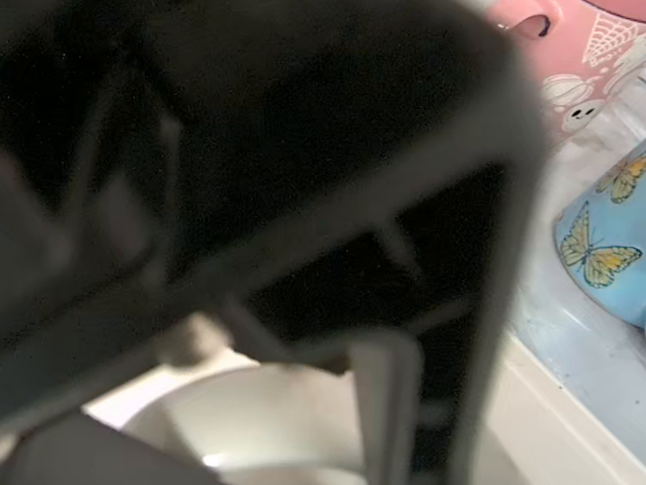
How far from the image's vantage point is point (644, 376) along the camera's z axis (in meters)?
0.409

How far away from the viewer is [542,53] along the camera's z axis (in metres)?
0.391

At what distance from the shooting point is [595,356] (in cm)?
40.6

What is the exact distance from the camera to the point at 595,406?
0.388m

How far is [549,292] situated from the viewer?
41.8 cm
